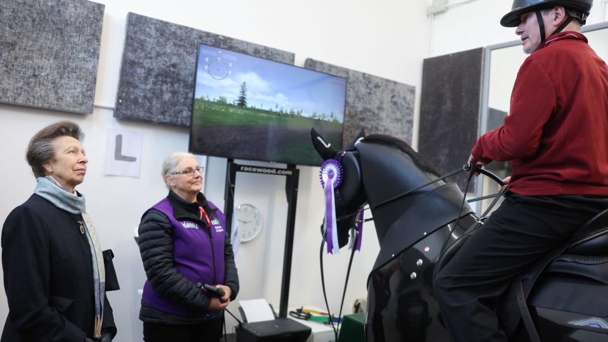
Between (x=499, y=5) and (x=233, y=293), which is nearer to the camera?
(x=233, y=293)

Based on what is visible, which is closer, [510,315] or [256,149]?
[510,315]

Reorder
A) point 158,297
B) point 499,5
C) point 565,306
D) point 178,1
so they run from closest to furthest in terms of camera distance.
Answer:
point 565,306, point 158,297, point 178,1, point 499,5

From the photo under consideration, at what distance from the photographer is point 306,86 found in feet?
11.2

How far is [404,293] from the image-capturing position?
1668mm

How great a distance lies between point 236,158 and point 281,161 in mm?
338

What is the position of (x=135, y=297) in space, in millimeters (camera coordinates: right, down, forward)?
(-1051, 787, 3004)

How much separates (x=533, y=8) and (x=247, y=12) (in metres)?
2.37

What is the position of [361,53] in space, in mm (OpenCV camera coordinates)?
(499, -1011, 4152)

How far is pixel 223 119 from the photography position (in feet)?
9.96

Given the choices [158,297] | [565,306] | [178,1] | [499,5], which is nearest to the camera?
[565,306]

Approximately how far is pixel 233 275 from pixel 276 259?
44.6 inches

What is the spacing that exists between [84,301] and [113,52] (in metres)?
1.74

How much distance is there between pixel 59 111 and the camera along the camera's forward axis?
276cm

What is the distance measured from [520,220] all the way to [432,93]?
10.5 feet

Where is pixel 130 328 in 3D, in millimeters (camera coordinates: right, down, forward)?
(-1074, 976, 2992)

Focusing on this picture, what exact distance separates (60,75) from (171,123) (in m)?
0.69

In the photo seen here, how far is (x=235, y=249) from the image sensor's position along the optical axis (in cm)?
306

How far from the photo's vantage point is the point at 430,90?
175 inches

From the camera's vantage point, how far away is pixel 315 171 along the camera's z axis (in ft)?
12.9

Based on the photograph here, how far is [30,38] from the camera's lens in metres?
2.63

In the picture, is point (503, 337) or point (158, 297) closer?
point (503, 337)

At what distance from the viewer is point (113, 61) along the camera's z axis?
2941 mm
